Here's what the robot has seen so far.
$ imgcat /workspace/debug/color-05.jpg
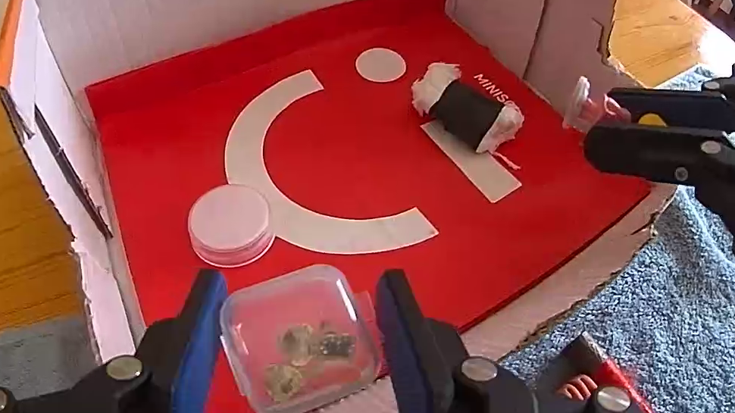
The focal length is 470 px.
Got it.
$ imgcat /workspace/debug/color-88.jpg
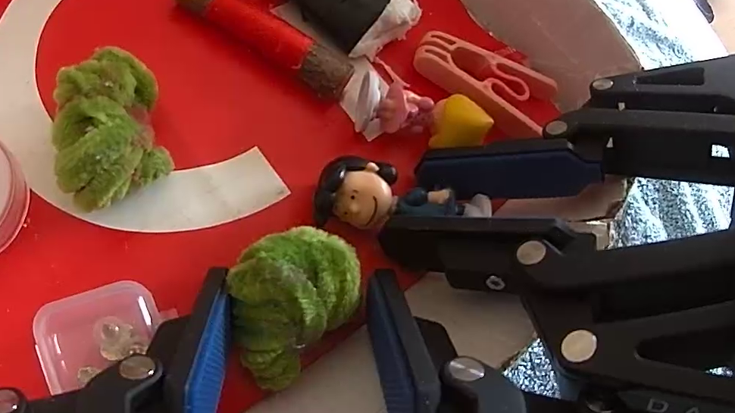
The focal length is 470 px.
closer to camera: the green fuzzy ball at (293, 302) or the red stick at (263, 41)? the green fuzzy ball
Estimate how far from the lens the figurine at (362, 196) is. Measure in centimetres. 13.6cm
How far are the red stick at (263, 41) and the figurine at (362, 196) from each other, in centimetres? 6.3cm
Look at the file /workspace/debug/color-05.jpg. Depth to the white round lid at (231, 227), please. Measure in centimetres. 20.2cm
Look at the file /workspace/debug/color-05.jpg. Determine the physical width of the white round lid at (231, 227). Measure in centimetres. 3.8cm
